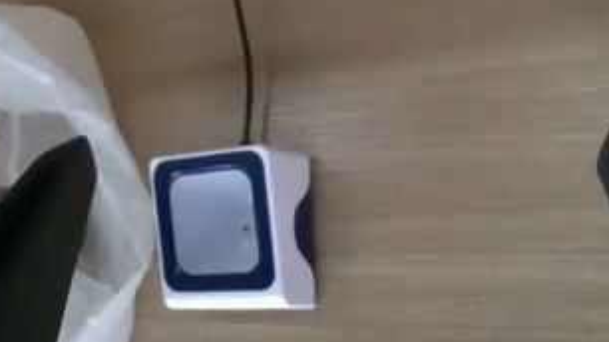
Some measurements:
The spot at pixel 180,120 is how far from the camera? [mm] 508 millimeters
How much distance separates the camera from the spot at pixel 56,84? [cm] 49.4 centimeters
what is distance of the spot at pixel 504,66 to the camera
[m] 0.412 meters
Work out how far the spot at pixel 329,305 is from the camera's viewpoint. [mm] 443 millimeters
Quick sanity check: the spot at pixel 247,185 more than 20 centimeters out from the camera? yes
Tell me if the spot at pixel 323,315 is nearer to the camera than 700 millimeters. yes
